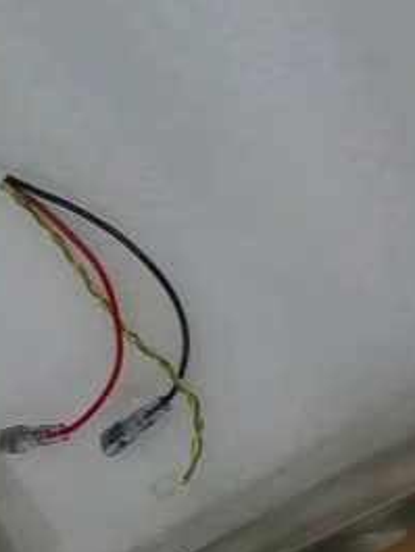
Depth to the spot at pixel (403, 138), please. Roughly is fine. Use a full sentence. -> The distance from the camera to the spot at pixel (403, 138) comes out to 19 centimeters.
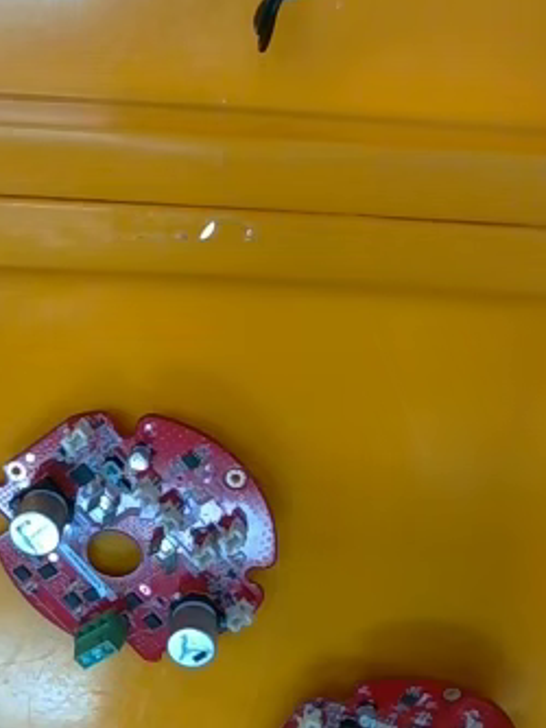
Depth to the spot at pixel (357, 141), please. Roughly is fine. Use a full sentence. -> The distance from the camera to the spot at pixel (357, 141) comes out to 20 centimeters.
